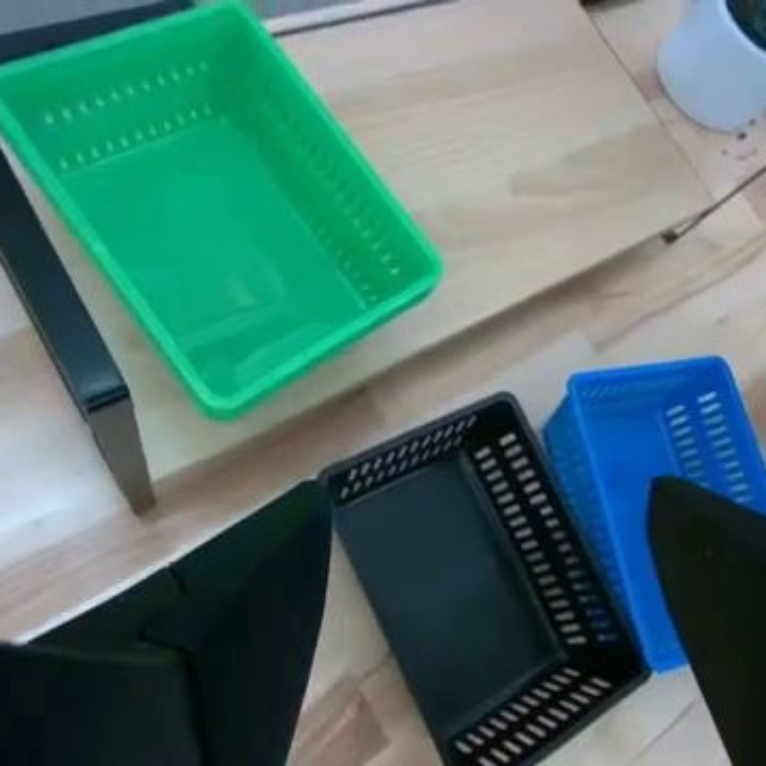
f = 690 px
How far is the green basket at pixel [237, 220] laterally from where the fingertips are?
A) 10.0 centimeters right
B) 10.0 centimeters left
B
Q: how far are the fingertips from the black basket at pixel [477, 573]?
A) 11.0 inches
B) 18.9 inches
A
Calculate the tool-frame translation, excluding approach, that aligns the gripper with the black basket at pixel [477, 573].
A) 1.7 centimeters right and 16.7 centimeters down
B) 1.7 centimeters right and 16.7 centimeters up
A
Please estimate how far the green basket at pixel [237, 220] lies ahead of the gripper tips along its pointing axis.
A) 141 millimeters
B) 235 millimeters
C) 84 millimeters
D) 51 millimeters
B
